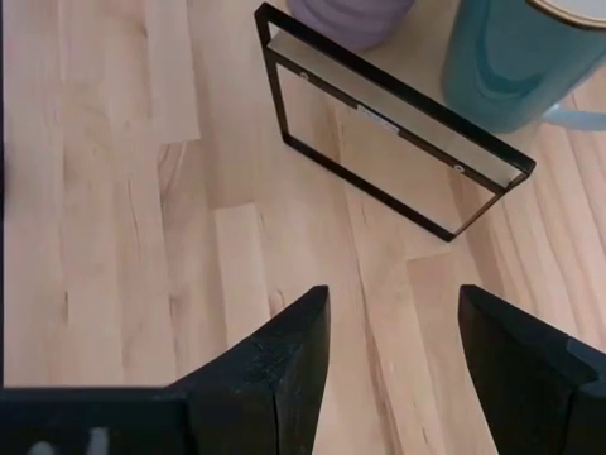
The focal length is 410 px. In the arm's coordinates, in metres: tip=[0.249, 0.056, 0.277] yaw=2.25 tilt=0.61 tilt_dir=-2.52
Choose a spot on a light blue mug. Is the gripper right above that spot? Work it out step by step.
Light blue mug: at (528, 49)
Going straight down, the gripper lands at: (358, 326)
Offset right in the picture ≈ 0.076 m
Offset up in the picture ≈ 0.130 m
Picture right, in the arm's axes = (cos(yaw), sin(yaw)) = (cos(2.25), sin(2.25)) = (-0.628, 0.778)
Picture up, in the arm's axes = (-sin(yaw), cos(yaw)) = (-0.778, -0.628)
Move = offset right × picture right + offset up × picture up = 0.076 × (-0.628, 0.778) + 0.130 × (-0.778, -0.628) = (-0.149, -0.023) m
New position = tip + move = (0.249, 0.056) + (-0.149, -0.023) = (0.100, 0.033) m
Length of the move = √((-0.149)² + (-0.023)²) = 0.151 m
Lined up (within 0.02 m)? 0.151 ≥ 0.02, so no
